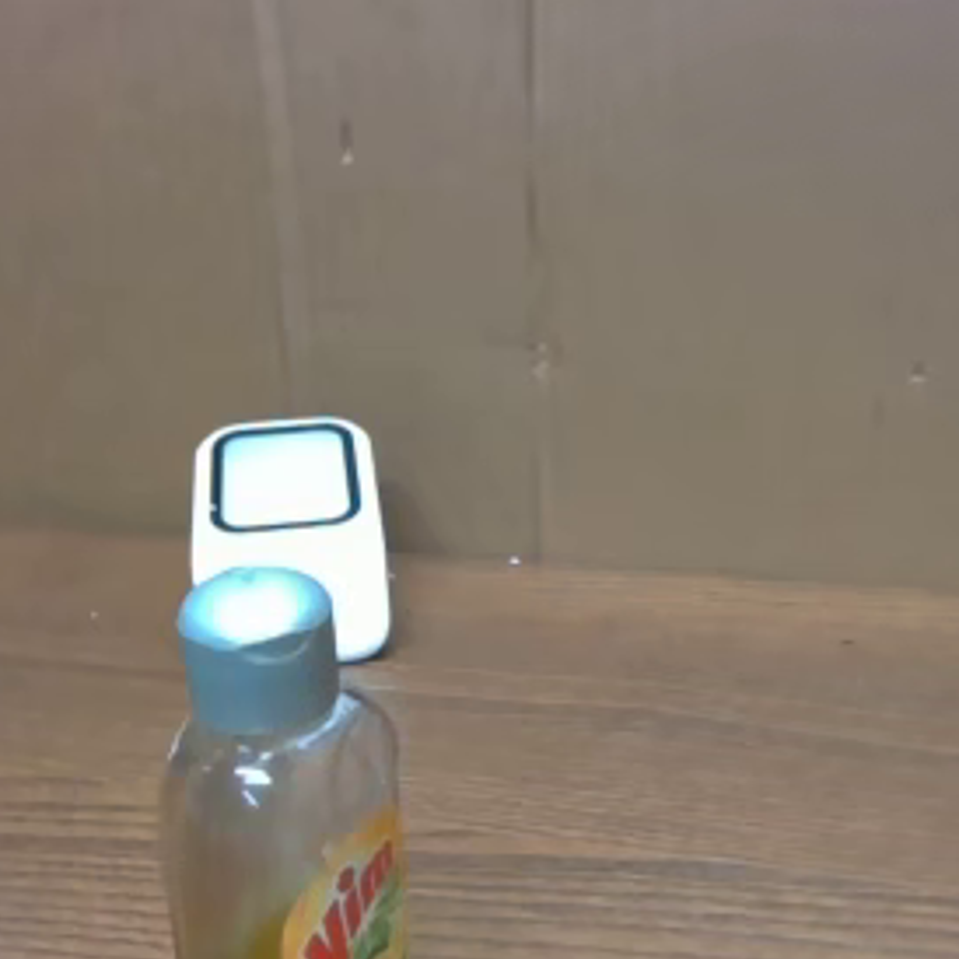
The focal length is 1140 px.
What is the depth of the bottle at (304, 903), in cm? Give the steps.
Real size ≈ 5.1 cm
Endpoints: (172, 918), (405, 893)
Apparent size = √((405 - 172)² + (918 - 893)²) = 234 px
Depth = focal length · real size / apparent size = 1140 · 5.1 / 234 = 24.8 cm
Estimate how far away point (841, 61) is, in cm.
51.4
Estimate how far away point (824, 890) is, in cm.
38.8
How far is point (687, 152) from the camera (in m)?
0.546
